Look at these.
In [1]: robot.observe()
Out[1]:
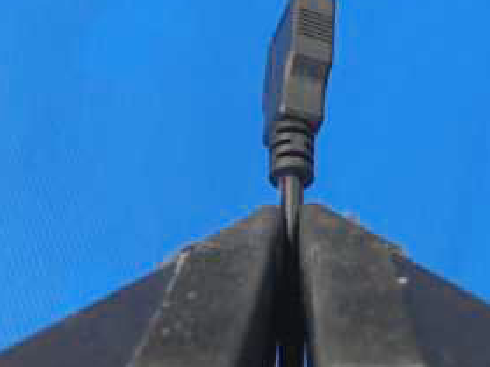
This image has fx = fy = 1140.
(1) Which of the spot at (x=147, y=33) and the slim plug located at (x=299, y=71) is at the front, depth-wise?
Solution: Pretty sure it's the slim plug located at (x=299, y=71).
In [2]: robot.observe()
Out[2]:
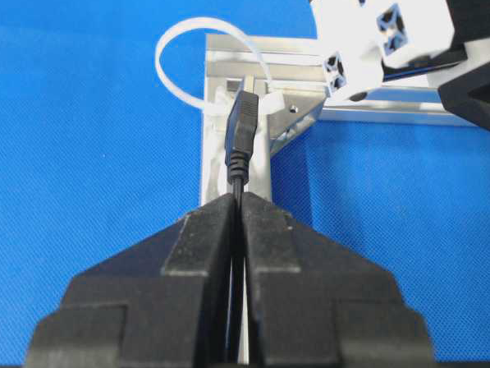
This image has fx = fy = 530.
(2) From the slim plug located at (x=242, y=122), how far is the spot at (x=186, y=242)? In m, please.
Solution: roughly 0.060 m
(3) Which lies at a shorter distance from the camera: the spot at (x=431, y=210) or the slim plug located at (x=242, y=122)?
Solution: The nearer one is the slim plug located at (x=242, y=122).
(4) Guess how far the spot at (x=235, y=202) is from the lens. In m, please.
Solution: Around 0.142 m.
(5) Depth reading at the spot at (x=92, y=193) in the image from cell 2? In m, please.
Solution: The depth is 0.244 m.
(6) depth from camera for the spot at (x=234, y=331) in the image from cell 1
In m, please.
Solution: It's 0.102 m away.
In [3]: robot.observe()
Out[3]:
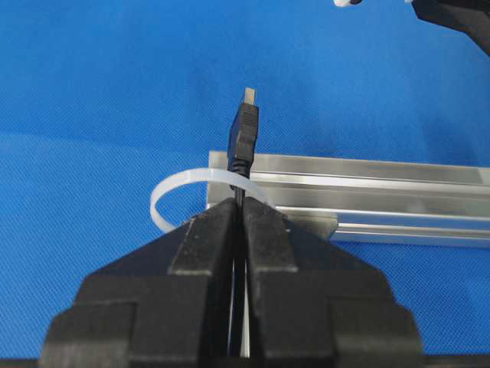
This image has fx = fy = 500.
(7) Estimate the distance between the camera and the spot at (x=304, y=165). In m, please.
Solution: The spot at (x=304, y=165) sits about 0.225 m away.
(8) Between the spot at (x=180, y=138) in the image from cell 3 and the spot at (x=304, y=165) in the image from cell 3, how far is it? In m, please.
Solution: Looks like 0.075 m.
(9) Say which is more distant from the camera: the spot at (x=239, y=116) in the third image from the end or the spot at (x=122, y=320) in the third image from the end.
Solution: The spot at (x=239, y=116) in the third image from the end is the more distant one.
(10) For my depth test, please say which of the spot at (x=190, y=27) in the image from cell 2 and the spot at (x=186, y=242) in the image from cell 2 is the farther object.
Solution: The spot at (x=190, y=27) in the image from cell 2 sits farther back.
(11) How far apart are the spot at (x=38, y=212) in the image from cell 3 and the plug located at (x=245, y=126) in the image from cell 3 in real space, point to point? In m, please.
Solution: The distance is about 0.126 m.
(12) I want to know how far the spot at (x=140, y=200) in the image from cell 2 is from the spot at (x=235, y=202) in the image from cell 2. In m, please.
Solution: My estimate is 0.112 m.
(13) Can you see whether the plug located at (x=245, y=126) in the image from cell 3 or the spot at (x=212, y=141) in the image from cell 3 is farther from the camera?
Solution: It's the spot at (x=212, y=141) in the image from cell 3.
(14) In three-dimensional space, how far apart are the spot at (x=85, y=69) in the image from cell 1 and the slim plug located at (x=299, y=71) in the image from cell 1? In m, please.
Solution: ~0.144 m
